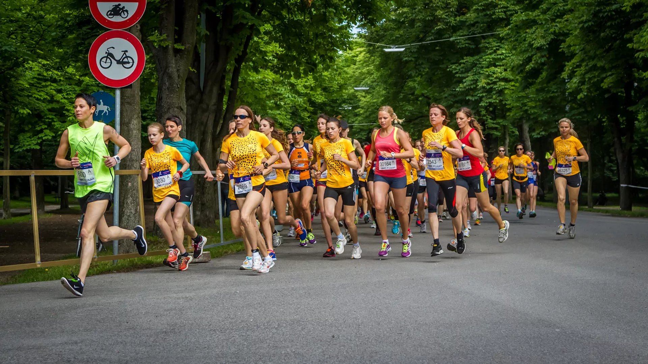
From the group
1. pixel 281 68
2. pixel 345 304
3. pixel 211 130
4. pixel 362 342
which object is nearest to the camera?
pixel 362 342

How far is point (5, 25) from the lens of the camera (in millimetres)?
22781

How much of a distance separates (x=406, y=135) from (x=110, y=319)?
5912 millimetres

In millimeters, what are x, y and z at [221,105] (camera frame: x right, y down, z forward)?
(-2572, -1926, 20406)

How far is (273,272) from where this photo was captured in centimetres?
1027

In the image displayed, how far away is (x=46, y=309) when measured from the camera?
742 centimetres

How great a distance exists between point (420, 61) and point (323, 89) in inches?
342

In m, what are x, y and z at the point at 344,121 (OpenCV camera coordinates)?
(0.34, -0.98, 13.23)

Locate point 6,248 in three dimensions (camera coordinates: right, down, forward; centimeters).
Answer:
(-656, 138, 1672)

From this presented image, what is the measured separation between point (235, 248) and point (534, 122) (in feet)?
74.4

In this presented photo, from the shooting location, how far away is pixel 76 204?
4669 centimetres

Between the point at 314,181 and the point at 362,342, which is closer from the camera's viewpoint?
the point at 362,342

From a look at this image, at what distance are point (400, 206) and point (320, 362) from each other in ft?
22.0

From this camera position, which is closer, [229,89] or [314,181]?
[314,181]

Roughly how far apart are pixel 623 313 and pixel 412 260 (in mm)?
4625

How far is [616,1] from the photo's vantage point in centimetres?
2561

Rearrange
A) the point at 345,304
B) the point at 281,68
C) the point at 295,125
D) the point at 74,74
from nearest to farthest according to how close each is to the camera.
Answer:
the point at 345,304 → the point at 295,125 → the point at 281,68 → the point at 74,74

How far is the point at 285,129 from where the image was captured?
41062mm

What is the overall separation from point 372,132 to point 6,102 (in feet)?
51.1

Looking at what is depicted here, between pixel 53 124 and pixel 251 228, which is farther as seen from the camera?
pixel 53 124

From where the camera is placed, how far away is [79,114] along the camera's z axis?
8.34m

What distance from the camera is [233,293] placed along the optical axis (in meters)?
8.32

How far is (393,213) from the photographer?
58.1 feet
